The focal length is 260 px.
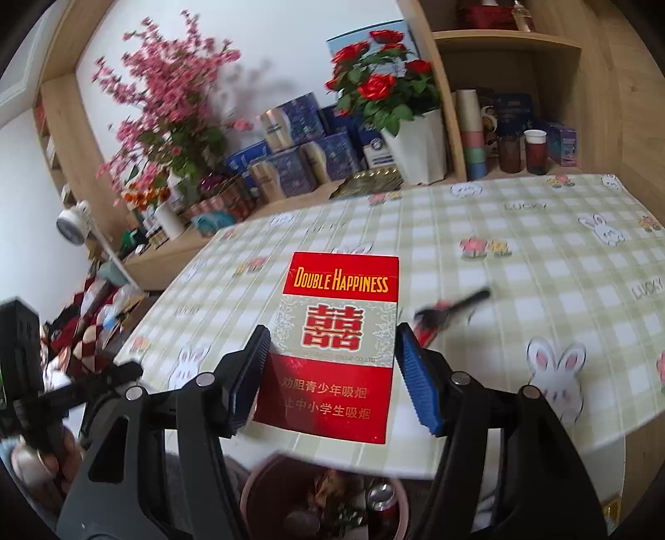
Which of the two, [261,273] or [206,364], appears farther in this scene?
[261,273]

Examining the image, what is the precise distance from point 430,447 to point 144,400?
210mm

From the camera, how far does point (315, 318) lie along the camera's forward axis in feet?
0.370

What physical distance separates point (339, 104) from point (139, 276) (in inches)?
63.51

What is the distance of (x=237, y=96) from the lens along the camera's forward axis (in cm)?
87.0

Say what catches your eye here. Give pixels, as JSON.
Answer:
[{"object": "red can", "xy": [382, 505]}]

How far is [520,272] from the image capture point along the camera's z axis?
27.0 cm

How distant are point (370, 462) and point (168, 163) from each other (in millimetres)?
1320

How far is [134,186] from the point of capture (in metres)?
0.969

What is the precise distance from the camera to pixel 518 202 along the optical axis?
0.383m

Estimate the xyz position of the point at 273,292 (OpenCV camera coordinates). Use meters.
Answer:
(-0.099, 0.043, 0.418)

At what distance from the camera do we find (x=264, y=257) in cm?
53.0

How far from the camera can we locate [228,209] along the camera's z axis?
2.720 feet

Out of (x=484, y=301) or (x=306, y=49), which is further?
(x=306, y=49)

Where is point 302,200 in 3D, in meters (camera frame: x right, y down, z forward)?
(-0.101, -0.221, 0.833)

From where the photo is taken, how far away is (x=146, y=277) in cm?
130.1

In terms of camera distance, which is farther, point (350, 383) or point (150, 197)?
point (150, 197)

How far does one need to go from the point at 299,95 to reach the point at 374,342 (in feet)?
3.310
